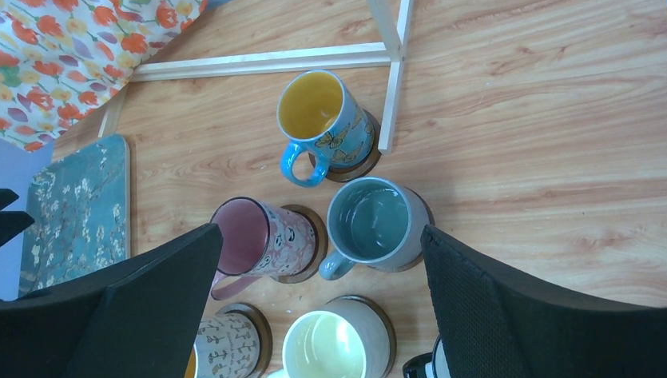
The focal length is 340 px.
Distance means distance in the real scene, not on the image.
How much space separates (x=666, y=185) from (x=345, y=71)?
0.40m

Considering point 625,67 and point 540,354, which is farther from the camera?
point 625,67

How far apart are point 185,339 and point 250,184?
437 mm

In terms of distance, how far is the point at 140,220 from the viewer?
62.1cm

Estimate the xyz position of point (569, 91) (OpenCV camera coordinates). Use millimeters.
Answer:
(272, -112, 392)

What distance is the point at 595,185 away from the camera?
363 millimetres

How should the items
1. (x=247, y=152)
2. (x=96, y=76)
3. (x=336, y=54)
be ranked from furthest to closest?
(x=96, y=76) > (x=247, y=152) > (x=336, y=54)

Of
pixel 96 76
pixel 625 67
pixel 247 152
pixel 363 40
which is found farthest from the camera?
pixel 96 76

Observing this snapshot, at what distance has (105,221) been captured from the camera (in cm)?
64.8

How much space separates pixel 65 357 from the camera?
0.212 ft

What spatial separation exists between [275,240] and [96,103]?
1.758ft

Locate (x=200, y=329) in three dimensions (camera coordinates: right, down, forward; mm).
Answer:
(-152, 160, 390)

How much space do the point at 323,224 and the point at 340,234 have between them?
3.74 inches

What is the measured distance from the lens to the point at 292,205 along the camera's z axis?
1.611 ft

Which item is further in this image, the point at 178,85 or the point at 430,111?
the point at 178,85

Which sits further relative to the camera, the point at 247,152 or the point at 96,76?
the point at 96,76

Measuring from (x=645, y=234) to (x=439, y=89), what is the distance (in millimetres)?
269

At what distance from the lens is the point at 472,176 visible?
0.41m

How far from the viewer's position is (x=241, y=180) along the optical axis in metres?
0.55

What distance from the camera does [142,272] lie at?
9.0cm

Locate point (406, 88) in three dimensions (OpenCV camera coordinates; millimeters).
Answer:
(101, -139, 473)

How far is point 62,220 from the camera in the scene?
2.294 feet

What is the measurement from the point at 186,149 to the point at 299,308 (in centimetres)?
35.3
